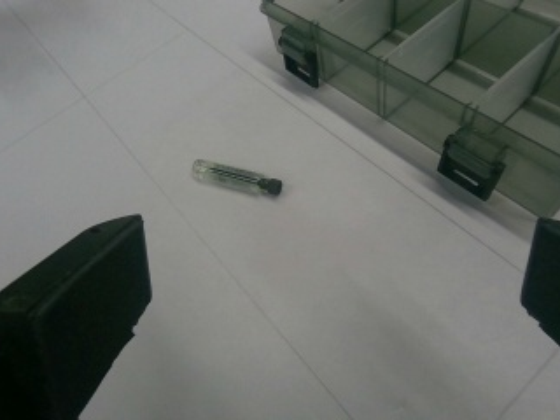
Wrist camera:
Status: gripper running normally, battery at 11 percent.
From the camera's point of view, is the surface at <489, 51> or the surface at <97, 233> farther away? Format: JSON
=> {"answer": "surface at <489, 51>"}
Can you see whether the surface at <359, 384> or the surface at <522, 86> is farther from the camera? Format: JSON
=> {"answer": "surface at <522, 86>"}
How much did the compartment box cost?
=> The photo can't show what the box cost.
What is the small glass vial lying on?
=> A white surface with thin lines
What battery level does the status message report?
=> The status message reports a battery level of 11 percent.
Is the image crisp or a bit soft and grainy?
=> A bit soft and grainy
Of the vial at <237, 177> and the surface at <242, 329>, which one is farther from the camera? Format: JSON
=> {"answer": "vial at <237, 177>"}
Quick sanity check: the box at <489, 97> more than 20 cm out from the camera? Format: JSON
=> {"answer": false}
